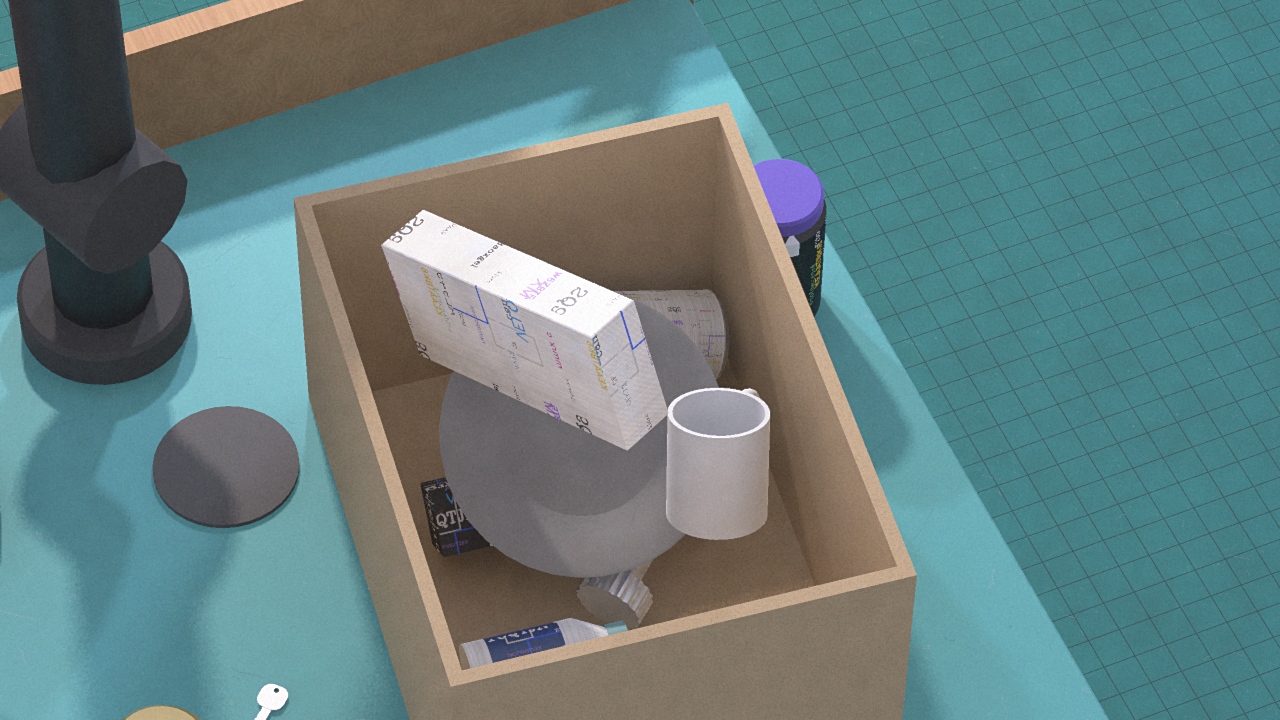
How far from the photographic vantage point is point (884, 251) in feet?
14.088

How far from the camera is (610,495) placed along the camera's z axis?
10.215 ft

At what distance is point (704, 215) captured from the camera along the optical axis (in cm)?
321.1

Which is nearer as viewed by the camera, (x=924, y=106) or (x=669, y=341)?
(x=669, y=341)

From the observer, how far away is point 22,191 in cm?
315.1

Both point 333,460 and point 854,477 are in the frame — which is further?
point 333,460

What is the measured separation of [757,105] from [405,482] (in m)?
1.260

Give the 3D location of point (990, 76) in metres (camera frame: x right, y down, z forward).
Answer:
(0.332, -0.268, 4.423)

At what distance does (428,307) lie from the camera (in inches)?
119.79

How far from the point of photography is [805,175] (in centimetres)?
322.3

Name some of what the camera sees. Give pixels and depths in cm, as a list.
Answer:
- mug (717, 463): 301.4 cm
- box (526, 329): 296.6 cm

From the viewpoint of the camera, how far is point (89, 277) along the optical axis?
3203 millimetres

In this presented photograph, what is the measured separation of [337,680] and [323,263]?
285 millimetres

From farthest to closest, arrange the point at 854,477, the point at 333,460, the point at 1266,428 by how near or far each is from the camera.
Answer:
the point at 1266,428 → the point at 333,460 → the point at 854,477

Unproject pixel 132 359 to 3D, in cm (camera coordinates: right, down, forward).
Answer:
(-35.2, 0.0, 324.3)

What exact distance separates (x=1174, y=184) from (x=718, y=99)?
3.344 ft

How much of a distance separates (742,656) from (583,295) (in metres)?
0.248

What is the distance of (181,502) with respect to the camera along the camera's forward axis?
3198 mm
